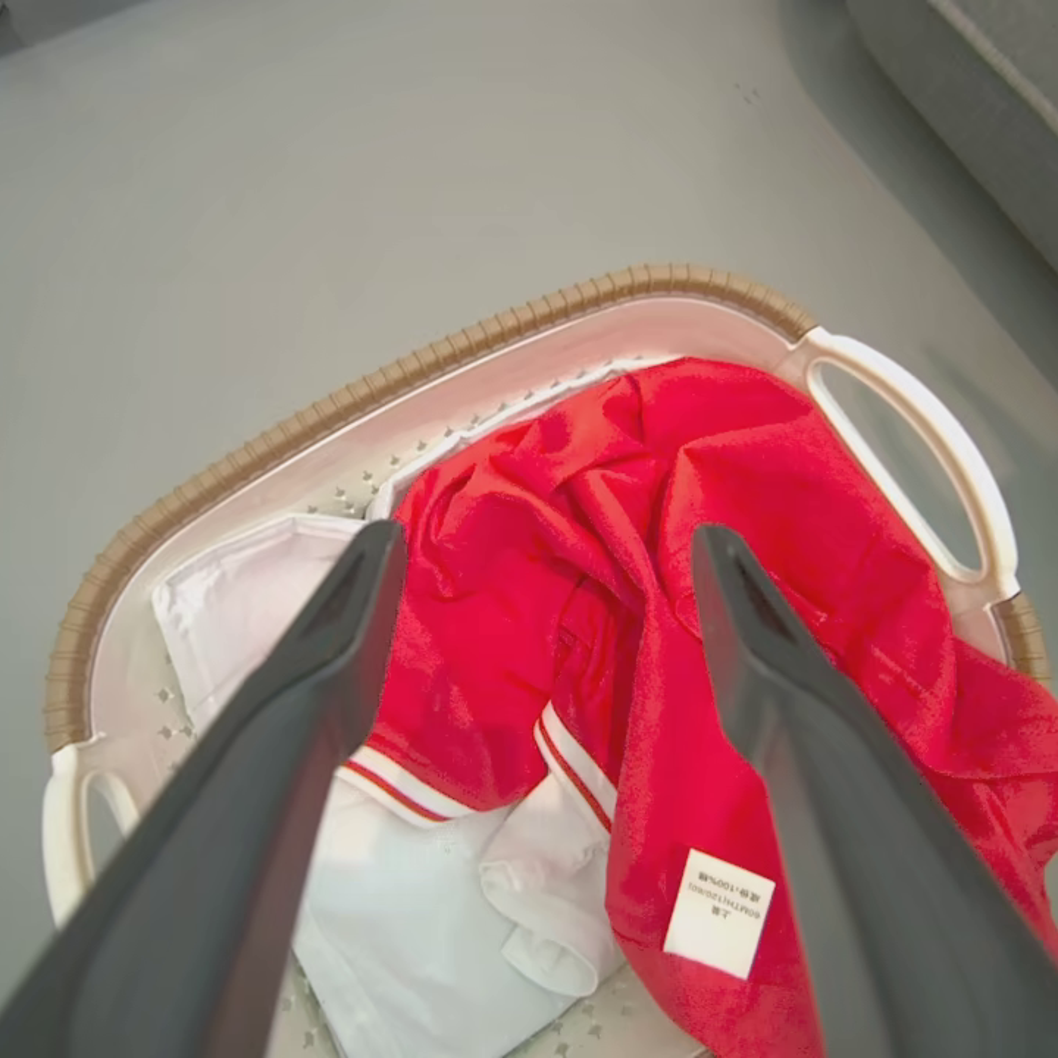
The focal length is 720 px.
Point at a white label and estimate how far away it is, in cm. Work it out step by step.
Location: (717, 911)
Endpoints: (704, 964), (733, 866)
Span in pixels = sqrt((733 - 704)^2 + (964 - 866)^2) = 102 px
Actual span ≈ 3.1 cm
Depth = focal length * actual span / span in pixels = 720 * 3.1 / 102 = 21.9 cm
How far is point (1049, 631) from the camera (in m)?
0.399
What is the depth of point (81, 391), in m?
0.401
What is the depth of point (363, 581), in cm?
9.6
